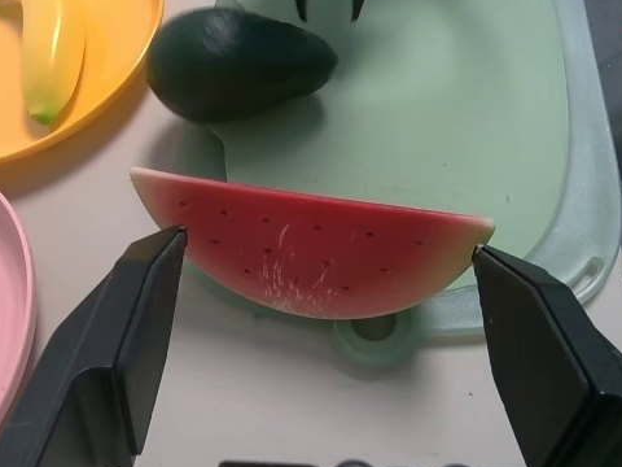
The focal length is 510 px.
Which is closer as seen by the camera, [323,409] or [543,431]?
[543,431]

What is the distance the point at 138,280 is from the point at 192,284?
0.142 meters

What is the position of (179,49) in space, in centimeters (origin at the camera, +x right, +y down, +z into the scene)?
(-6.1, -8.5, 23.3)

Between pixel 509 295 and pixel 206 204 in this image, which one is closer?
pixel 509 295

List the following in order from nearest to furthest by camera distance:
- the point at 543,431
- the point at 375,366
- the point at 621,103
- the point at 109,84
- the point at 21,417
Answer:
the point at 21,417 < the point at 543,431 < the point at 375,366 < the point at 109,84 < the point at 621,103

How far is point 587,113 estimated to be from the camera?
0.251 m

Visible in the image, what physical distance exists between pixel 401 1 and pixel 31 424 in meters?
0.302

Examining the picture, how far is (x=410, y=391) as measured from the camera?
0.205m

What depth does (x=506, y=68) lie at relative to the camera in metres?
0.269

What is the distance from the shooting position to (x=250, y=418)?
0.206 metres

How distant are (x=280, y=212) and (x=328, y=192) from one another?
0.269 feet

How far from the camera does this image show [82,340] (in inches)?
3.21

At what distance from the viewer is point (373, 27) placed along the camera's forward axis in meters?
0.297

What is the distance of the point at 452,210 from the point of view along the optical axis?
0.236 meters

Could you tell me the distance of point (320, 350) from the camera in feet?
0.707

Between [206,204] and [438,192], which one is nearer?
[206,204]

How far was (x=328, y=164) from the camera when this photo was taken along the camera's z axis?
10.12 inches

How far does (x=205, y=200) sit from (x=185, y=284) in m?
0.071

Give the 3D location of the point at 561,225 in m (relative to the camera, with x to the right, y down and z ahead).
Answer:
(0.109, -0.004, 0.227)

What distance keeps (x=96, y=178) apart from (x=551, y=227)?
0.229 m

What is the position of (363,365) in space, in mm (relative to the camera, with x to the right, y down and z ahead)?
(21, 54, 211)

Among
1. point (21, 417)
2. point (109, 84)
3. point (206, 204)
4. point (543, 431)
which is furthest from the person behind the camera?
point (109, 84)

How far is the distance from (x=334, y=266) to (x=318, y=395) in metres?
0.060
